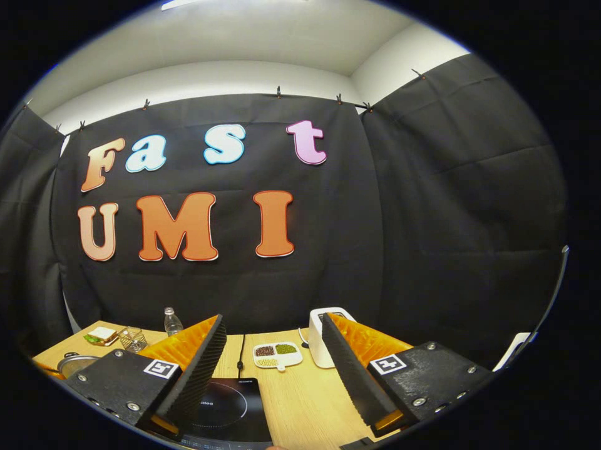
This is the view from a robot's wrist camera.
<question>distance between the surface at (223, 222) and the surface at (204, 233)? Round it. Reply in plain English.</question>
<answer>Straight-line distance, the surface at (223, 222) to the surface at (204, 233): 10 cm.</answer>
<question>Guess how far the surface at (119, 220) is from the lens. Round it. Reply in plain English.</question>
<answer>The surface at (119, 220) lies at roughly 64 cm from the camera.</answer>
<question>what depth is the surface at (223, 222) at
Round it. Reply in plain English.</question>
<answer>Measured from the camera, the surface at (223, 222) is 80 cm away.</answer>
<question>camera to the surface at (129, 281) distance pls
Round it. Reply in plain English.</question>
<answer>The image puts the surface at (129, 281) at a depth of 64 cm.</answer>
<question>Compute the depth of the surface at (204, 233) in camera coordinates. Round it. Reply in plain English.</question>
<answer>The surface at (204, 233) lies at roughly 77 cm from the camera.</answer>
<question>Give me the range from the camera to the surface at (225, 224). Round it. Reply in plain English.</question>
<answer>The camera is separated from the surface at (225, 224) by 81 cm.</answer>
<question>The surface at (243, 115) is less than 40 cm from camera, true?</question>
<answer>No.</answer>
<question>The surface at (408, 229) is less than 200 cm from camera, true?</question>
<answer>Yes.</answer>
